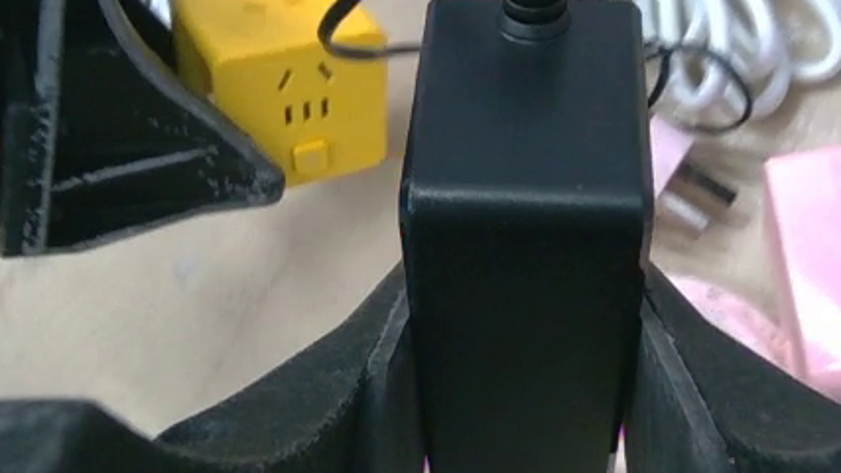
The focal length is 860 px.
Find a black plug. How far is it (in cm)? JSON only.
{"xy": [524, 180], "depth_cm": 10.0}
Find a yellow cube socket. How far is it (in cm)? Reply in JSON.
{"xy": [304, 99], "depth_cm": 28.3}
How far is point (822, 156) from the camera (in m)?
0.205
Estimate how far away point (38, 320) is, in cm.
41.0
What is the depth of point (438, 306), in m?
0.108
